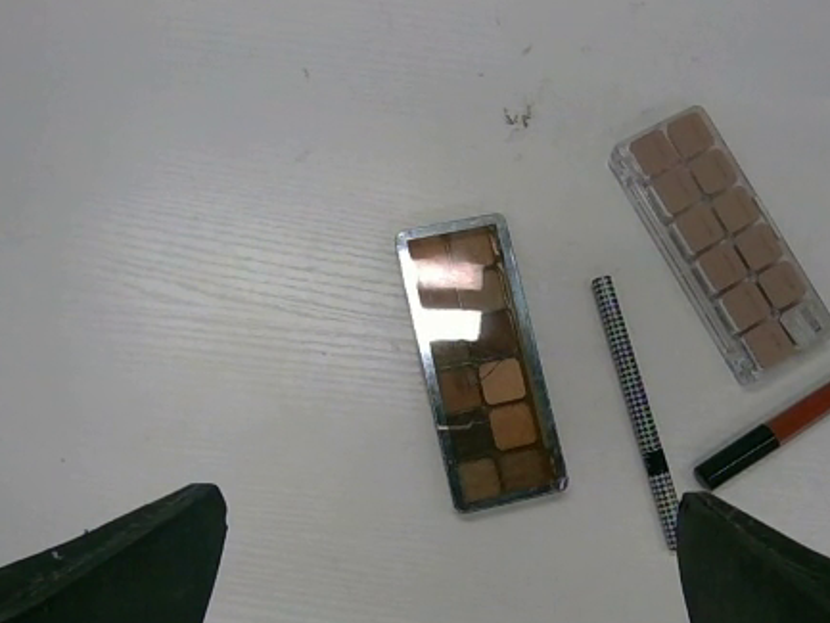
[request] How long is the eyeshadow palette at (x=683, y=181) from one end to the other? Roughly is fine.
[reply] 13 cm.
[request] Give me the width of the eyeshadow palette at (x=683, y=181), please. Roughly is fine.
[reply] 5 cm.
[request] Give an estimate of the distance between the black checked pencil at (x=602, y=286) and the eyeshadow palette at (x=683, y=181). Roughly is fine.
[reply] 6 cm.
